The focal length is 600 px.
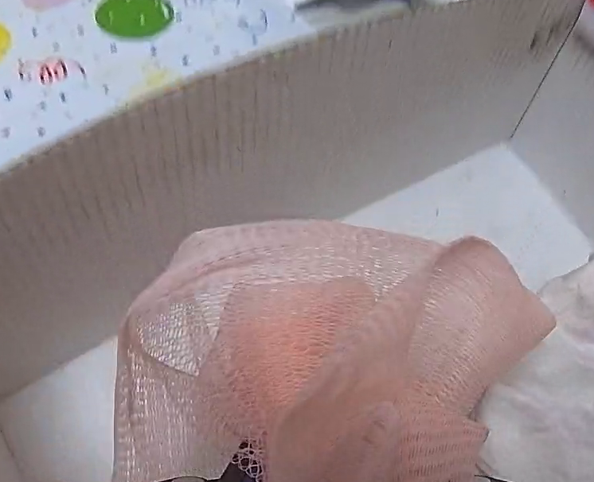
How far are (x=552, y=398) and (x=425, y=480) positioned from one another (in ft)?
0.269

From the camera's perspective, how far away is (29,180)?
0.132 metres

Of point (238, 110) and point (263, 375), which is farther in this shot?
point (238, 110)

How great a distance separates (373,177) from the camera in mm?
238

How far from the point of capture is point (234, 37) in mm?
307

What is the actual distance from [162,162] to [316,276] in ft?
0.192

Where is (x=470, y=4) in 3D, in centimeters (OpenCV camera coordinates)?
(5.5, -7.9, 18.0)

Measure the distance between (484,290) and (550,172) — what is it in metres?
0.169

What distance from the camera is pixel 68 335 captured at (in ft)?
0.628

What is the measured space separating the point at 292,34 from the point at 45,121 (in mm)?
136

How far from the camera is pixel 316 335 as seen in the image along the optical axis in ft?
0.391

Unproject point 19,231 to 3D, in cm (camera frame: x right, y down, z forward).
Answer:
(-7.1, -0.4, 14.1)

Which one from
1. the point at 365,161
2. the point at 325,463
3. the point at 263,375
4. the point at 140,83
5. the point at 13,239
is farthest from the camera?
the point at 140,83

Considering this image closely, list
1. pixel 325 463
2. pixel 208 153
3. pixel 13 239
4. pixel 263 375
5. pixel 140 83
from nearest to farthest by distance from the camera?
1. pixel 325 463
2. pixel 263 375
3. pixel 13 239
4. pixel 208 153
5. pixel 140 83

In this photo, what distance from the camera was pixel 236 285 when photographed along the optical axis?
0.414ft

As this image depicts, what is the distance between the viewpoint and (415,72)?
19.6cm

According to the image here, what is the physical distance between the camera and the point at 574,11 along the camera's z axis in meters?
0.211

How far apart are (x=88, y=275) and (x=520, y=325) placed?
12.3cm

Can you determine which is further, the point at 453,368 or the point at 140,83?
the point at 140,83

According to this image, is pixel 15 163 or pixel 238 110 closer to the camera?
pixel 15 163

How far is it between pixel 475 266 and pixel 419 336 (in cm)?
2.3

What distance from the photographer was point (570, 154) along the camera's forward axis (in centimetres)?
25.2

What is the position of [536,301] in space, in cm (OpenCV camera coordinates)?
(5.9, 1.4, 13.9)
